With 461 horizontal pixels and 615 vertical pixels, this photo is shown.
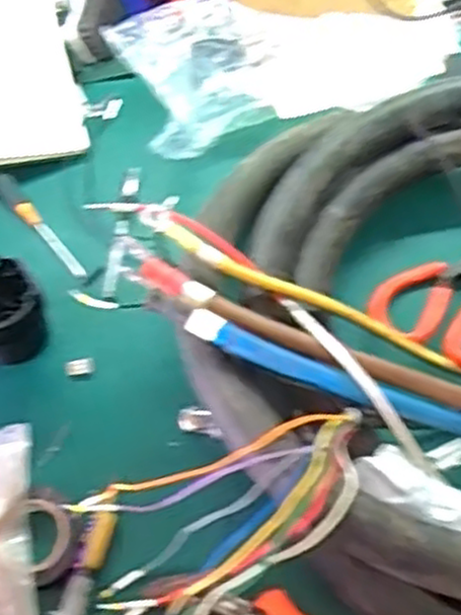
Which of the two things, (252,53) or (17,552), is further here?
(252,53)

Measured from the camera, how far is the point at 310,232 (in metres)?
0.67

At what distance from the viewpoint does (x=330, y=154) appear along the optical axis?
69.4 centimetres

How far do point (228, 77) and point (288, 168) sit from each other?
13.5 cm

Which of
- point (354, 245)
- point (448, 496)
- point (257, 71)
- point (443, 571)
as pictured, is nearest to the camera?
point (443, 571)

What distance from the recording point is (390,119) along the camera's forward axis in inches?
27.76

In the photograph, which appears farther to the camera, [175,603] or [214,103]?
[214,103]

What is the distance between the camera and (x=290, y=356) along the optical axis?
1.871 feet

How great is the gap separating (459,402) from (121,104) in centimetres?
47.1

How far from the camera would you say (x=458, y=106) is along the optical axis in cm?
70.9

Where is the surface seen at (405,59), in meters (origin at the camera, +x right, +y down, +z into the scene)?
(0.184, -0.262, 0.805)

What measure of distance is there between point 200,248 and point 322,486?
213 millimetres

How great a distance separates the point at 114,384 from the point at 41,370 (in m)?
0.07

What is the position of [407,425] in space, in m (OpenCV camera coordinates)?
(0.132, 0.087, 0.585)

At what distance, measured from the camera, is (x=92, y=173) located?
2.591 feet

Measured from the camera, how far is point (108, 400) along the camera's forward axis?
660 millimetres

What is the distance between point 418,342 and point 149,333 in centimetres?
22.7

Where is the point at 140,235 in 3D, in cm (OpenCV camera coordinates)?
(-7.5, -6.0, 63.4)

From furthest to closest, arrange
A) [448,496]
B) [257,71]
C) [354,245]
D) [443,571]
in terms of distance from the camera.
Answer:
1. [257,71]
2. [354,245]
3. [448,496]
4. [443,571]

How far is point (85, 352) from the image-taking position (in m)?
0.68

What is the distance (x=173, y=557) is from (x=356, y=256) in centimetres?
30.3

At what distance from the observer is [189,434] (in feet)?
2.08

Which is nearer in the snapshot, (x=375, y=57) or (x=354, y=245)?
(x=354, y=245)
